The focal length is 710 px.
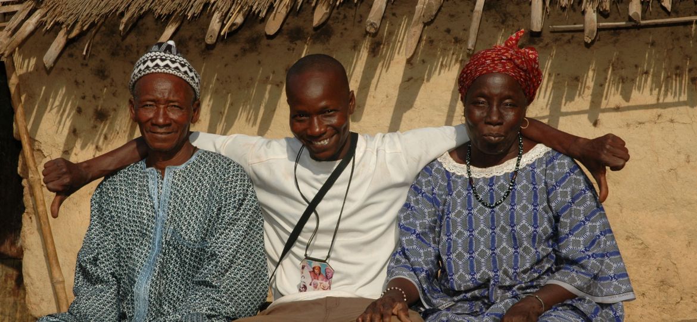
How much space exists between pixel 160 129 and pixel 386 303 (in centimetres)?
138

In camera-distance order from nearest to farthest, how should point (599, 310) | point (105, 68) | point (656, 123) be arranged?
point (599, 310)
point (656, 123)
point (105, 68)

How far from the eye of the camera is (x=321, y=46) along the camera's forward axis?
17.9 feet

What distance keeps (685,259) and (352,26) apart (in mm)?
2842

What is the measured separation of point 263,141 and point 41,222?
308 centimetres

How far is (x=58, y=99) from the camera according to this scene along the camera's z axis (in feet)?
20.8

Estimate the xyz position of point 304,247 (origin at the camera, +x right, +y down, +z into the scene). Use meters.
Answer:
(-0.23, 0.45, 3.66)

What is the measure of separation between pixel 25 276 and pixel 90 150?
58.2 inches

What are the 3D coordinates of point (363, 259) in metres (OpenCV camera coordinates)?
(0.07, 0.50, 3.61)

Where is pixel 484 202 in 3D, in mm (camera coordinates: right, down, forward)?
(651, 199, 3398)

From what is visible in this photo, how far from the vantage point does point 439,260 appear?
11.7 feet

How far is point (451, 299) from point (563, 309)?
53cm

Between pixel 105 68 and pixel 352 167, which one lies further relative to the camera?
pixel 105 68

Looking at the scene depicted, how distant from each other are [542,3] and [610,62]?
692 millimetres

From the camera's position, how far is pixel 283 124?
561 centimetres

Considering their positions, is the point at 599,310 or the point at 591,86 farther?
the point at 591,86

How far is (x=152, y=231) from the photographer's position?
346 cm

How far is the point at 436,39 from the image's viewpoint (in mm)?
5137

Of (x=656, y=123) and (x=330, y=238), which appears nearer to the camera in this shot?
(x=330, y=238)

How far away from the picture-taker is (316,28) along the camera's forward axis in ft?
17.5

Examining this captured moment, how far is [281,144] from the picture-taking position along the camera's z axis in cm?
382

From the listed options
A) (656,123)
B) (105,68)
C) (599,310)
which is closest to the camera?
(599,310)

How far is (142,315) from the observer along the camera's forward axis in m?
3.39
